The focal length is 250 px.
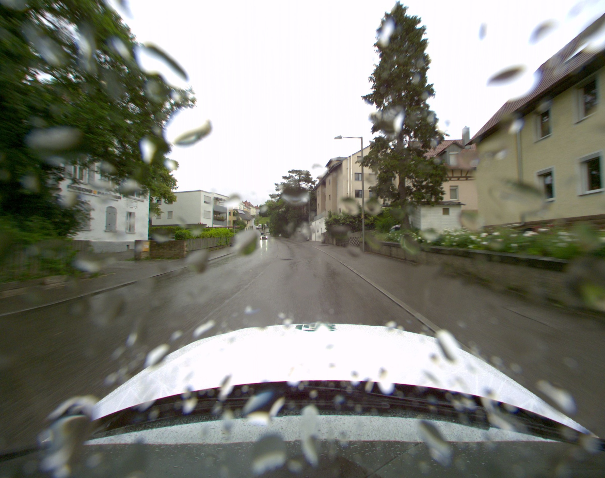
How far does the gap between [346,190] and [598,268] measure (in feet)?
122

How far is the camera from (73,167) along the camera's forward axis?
11677 millimetres

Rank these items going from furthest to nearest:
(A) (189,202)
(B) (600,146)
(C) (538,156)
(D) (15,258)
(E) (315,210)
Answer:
(E) (315,210) → (A) (189,202) → (C) (538,156) → (B) (600,146) → (D) (15,258)

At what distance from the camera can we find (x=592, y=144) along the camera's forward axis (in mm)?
8697

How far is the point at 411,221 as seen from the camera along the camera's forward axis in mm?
16258

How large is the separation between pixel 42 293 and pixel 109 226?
17.0 meters

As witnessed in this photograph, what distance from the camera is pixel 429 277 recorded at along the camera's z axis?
7.32 m

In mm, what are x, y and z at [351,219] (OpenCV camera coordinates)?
(5263, -2067, 25867)

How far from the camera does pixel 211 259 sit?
1528 centimetres

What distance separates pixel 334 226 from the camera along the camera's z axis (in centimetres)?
2766

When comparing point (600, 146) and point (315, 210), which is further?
point (315, 210)

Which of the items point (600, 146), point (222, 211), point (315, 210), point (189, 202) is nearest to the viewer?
point (600, 146)

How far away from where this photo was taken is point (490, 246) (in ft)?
20.5

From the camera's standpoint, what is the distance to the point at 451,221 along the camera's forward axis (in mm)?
14430

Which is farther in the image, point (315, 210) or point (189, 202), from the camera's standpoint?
point (315, 210)

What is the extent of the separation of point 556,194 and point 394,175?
28.8 ft

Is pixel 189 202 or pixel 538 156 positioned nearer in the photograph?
pixel 538 156

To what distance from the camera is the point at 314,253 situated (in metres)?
18.2

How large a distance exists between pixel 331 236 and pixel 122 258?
19.7m

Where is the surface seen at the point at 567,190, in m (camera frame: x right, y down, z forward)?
(11.07, -2.01, 9.76)

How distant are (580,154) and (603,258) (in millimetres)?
8990

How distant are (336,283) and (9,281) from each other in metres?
8.27

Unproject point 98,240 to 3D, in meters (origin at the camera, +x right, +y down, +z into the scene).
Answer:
(-15.98, 0.05, 20.08)
